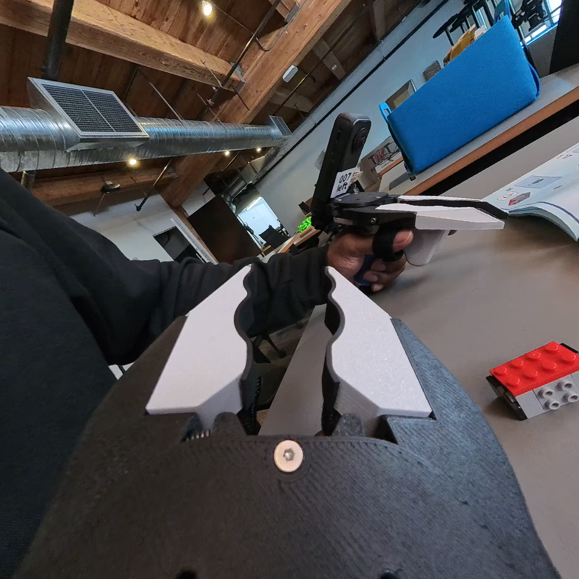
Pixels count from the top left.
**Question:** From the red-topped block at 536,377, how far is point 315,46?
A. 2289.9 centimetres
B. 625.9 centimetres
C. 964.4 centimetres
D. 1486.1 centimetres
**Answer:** B

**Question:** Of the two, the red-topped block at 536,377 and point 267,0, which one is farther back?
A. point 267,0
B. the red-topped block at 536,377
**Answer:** A

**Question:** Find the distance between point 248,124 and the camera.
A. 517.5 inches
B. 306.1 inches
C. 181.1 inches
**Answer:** C

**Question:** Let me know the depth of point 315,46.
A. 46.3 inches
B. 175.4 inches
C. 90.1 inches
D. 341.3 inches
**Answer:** B

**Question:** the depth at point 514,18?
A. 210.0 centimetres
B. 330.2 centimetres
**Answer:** A

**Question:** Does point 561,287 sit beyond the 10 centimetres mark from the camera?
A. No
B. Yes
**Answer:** B

